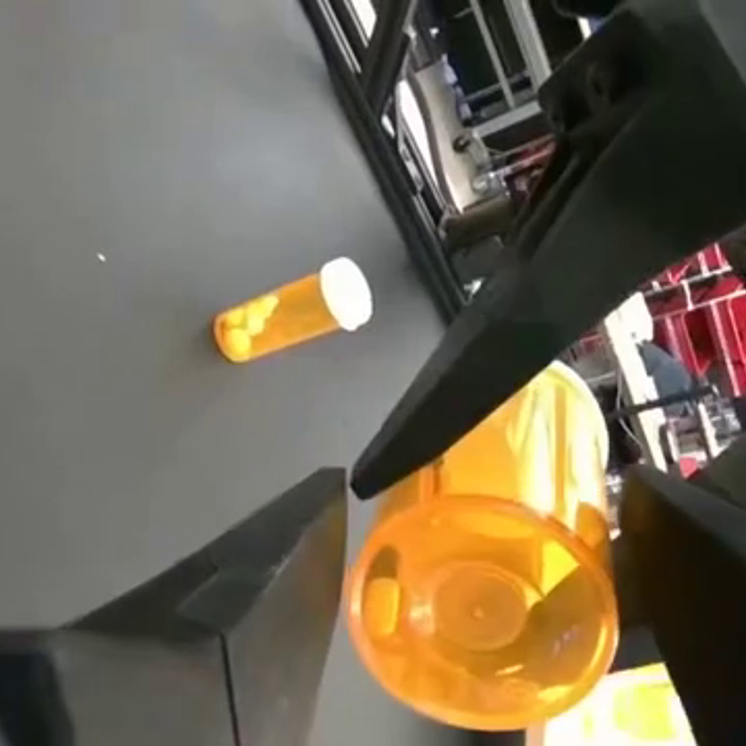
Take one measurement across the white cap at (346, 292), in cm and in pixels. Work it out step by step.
Actual span ~ 2.7 cm
Endpoints: (331, 262), (362, 324)
Apparent span = sqrt((362 - 331)**2 + (324 - 262)**2) = 69 px
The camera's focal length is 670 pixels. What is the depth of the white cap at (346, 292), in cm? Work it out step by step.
Distance from the camera = focal length * actual span / apparent span = 670 * 2.7 / 69 = 26.2 cm
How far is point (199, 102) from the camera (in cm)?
30.5
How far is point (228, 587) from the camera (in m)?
0.065
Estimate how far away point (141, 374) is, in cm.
23.2
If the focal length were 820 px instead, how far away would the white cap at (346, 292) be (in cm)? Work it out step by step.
Distance from the camera = focal length * actual span / apparent span = 820 * 2.7 / 69 = 32.1 cm
